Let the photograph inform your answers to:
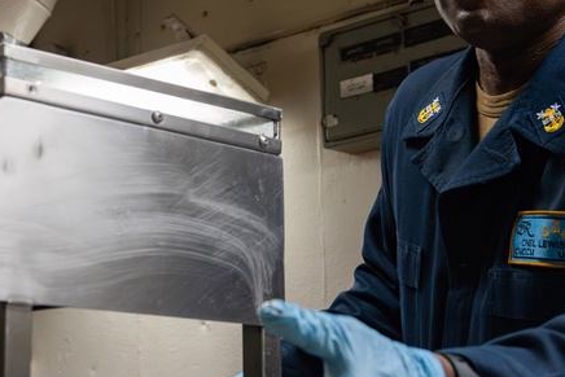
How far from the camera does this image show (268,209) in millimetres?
1323

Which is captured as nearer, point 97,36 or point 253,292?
point 253,292

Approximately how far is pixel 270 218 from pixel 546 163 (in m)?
0.48

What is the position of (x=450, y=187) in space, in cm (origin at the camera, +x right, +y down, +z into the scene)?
(25, 0, 167)

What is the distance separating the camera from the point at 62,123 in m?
1.08

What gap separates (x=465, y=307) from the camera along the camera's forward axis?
5.42ft

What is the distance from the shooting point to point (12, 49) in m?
1.07

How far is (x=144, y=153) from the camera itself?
1.16 meters

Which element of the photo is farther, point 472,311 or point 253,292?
point 472,311

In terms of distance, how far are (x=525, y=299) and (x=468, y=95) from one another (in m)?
0.44

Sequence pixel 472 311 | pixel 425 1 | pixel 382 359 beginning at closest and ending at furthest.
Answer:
pixel 382 359
pixel 472 311
pixel 425 1

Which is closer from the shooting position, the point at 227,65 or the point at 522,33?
the point at 522,33

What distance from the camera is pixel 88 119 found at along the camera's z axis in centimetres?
111

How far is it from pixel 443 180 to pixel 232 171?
557mm

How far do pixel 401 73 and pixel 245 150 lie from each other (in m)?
2.11

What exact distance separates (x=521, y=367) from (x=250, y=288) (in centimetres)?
34

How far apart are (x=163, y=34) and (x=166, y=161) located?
124 inches

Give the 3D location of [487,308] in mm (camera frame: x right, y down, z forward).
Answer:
(292, 173, 1601)

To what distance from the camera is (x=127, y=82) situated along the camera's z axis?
3.89ft

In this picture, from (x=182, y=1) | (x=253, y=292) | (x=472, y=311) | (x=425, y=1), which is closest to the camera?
(x=253, y=292)

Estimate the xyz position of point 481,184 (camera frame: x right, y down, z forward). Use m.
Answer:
(0.29, -0.01, 1.64)

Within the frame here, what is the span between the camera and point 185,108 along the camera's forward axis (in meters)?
1.26

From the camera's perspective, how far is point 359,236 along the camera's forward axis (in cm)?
343
